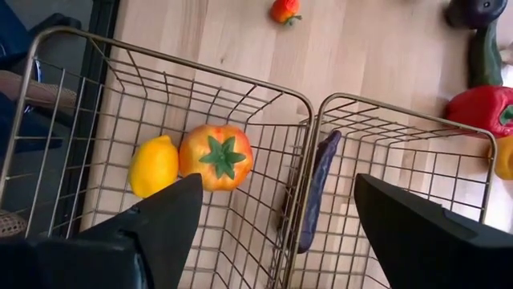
Looking at the picture, what's the actual width of the tomato at <216, 153>, in centimetres? Roughly is fine. Format: JSON
=> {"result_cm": 8}
Find the distance between the tomato at <216, 153> and the camera. [centimetres] Roughly is fine. Format: JSON
=> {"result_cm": 27}
Looking at this photo, what's the depth of the eggplant at <470, 14>, in centimetres? Roughly is fine. Format: JSON
=> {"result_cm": 38}
